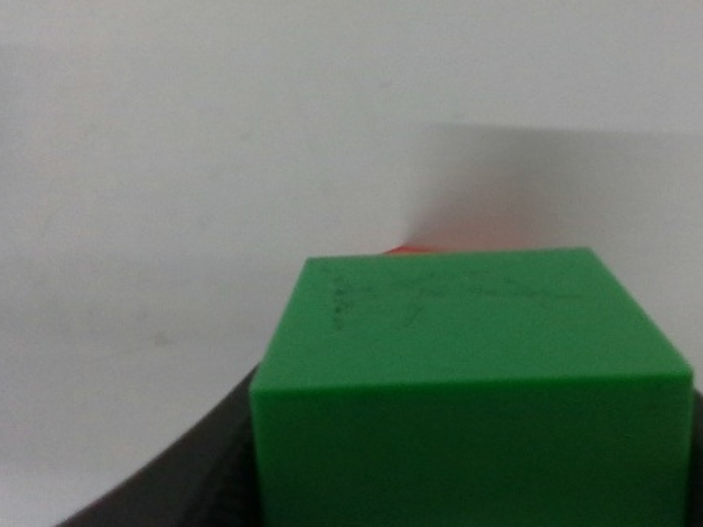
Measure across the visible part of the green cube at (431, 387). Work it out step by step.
Real size ≈ 5.4 cm
Edge pixels: (251, 387), (692, 387)
Apparent size = 692 − 251 = 441 px
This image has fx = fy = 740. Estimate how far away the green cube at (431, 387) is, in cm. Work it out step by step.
Distance = focal length × real size ÷ apparent size = 740 × 5.4 ÷ 441 = 9.1 cm
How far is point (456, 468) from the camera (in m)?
0.085
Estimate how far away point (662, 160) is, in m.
0.266
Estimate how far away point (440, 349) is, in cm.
9.2
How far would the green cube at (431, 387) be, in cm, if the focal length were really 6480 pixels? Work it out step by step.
Distance = focal length × real size ÷ apparent size = 6480 × 5.4 ÷ 441 = 79.3 cm
